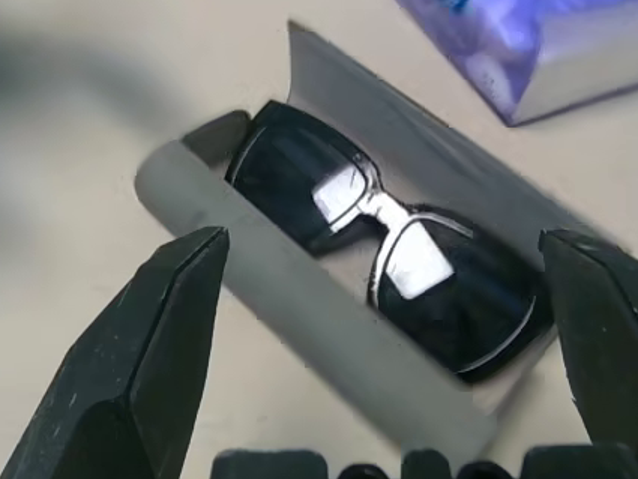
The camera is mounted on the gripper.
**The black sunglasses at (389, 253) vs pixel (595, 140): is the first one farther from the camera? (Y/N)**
N

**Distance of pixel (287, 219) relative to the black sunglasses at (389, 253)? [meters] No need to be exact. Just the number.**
0.04

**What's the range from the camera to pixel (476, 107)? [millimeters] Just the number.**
288

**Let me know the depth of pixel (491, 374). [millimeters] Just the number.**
193

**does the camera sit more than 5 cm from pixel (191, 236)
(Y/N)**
Y

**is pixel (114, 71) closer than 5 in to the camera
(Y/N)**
N

